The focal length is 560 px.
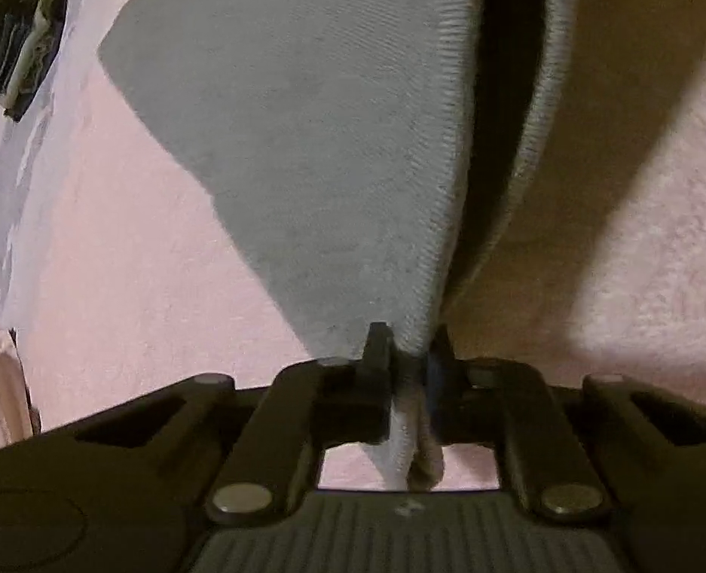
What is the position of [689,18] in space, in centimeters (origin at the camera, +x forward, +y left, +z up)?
(13.0, -9.9, 7.8)

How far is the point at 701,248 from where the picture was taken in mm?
131

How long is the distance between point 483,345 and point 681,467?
4.76 inches

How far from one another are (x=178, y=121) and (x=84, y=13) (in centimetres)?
52.9

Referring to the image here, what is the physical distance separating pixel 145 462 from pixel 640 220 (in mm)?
140

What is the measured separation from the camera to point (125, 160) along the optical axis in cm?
43.6

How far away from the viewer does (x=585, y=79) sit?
6.18 inches

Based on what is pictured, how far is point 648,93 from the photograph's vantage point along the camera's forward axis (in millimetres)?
142

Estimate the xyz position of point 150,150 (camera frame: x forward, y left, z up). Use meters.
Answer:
(0.397, 0.155, 0.098)

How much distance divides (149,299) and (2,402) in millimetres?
463

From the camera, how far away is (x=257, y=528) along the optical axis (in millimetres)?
64

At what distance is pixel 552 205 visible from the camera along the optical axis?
16.6cm

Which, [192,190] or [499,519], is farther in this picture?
[192,190]

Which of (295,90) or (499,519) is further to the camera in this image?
(295,90)

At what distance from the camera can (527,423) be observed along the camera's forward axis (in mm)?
84

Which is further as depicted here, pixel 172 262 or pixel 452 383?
pixel 172 262

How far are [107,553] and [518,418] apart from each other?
6.4cm

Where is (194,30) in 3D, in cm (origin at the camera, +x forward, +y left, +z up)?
(32.2, 10.5, 15.9)

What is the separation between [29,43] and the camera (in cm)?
75.2

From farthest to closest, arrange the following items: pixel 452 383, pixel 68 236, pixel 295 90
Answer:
pixel 68 236 > pixel 295 90 > pixel 452 383

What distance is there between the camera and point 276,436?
0.084 m

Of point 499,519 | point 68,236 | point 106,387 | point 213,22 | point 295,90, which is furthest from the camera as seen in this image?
point 68,236

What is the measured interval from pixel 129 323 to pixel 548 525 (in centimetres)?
39.4
